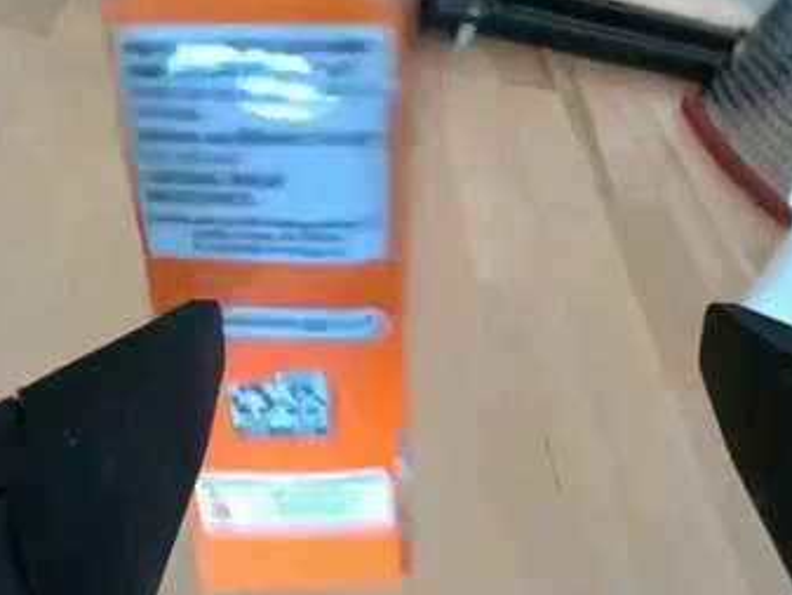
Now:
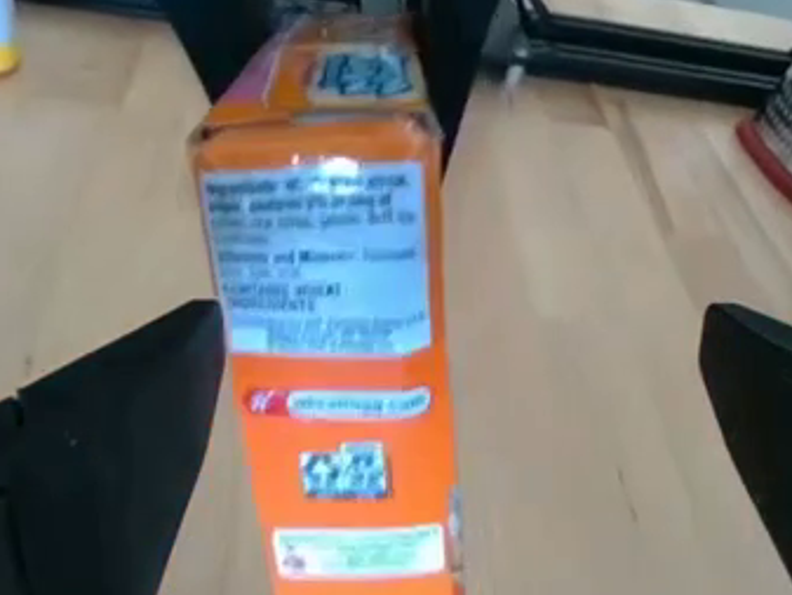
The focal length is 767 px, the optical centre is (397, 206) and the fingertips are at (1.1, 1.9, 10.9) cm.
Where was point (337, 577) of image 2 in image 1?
[269, 530]
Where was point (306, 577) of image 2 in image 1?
[235, 530]
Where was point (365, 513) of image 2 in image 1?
[302, 455]
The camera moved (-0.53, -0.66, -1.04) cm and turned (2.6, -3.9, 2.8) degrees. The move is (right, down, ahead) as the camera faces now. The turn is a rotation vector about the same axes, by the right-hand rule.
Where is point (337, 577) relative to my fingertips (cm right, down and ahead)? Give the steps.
Same point in image 1: (269, 530)
Lens distortion: small
Without the rotation = (269, 530) rotated by (-2.6, 3.9, -2.8) degrees = (337, 574)
Disparity in y = 574 - 577 = -3 px, too small to triangulate
Estimated depth ~ 15.4 cm
Right of the camera = (x - centre x) * depth / focal length = (337 - 397) * 15.4 / 767 = -1.2 cm
Down from the camera = (y - centre y) * depth / focal length = (577 - 206) * 15.4 / 767 = 7.4 cm
Offset = (right, down, depth) - fingertips = (-1.2, 7.4, 15.4) - (1.1, 1.9, 10.9) = (-2.3, 5.5, 4.5) cm
Would closing now pinch that exact spot? no
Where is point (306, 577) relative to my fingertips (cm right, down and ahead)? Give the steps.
Same point in image 1: (235, 530)
Lens distortion: small
Without the rotation = (235, 530) rotated by (-2.6, 3.9, -2.8) degrees = (303, 574)
Disparity in x = 303 - 306 = -3 px, too small to triangulate
Estimated depth ~ 15.4 cm
Right of the camera = (x - centre x) * depth / focal length = (306 - 397) * 15.4 / 767 = -1.8 cm
Down from the camera = (y - centre y) * depth / focal length = (577 - 206) * 15.4 / 767 = 7.4 cm
Offset = (right, down, depth) - fingertips = (-1.8, 7.4, 15.4) - (1.1, 1.9, 10.9) = (-2.9, 5.5, 4.5) cm
Would closing now pinch that exact spot? no
